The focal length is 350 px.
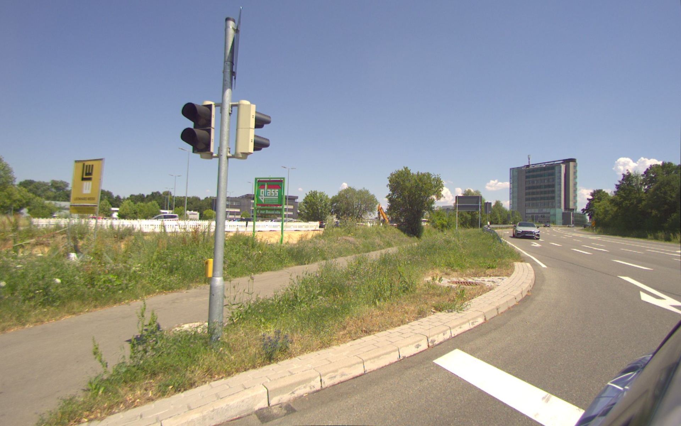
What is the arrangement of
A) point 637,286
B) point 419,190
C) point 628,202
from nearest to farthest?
point 637,286 → point 419,190 → point 628,202

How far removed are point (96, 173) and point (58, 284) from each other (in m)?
3.96

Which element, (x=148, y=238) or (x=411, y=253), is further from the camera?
(x=148, y=238)

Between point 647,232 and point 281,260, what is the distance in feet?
180

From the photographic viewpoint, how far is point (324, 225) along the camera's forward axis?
72.3ft

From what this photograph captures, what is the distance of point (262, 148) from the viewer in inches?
167

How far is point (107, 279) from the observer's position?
23.4 ft

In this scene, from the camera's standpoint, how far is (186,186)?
46890 mm

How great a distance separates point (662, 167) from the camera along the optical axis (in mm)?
49411

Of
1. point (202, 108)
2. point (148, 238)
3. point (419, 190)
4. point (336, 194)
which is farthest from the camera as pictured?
point (336, 194)

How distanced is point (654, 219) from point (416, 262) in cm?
5620

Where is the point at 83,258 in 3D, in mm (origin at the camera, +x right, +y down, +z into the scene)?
(-6466, 1222, 9036)

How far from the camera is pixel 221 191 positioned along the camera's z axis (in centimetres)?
397

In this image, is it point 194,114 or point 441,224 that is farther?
point 441,224

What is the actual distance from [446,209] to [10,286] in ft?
204

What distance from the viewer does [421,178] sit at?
39876 mm

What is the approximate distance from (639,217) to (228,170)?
67.5 metres

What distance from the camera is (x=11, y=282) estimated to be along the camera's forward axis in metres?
5.87

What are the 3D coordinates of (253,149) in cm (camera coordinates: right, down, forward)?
(-99, -69, 421)

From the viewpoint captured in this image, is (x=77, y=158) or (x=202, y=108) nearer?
(x=202, y=108)

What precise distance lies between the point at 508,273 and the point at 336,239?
503 inches

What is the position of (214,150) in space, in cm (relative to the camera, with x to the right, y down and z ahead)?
(-140, -65, 406)

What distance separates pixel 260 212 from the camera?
58.1ft
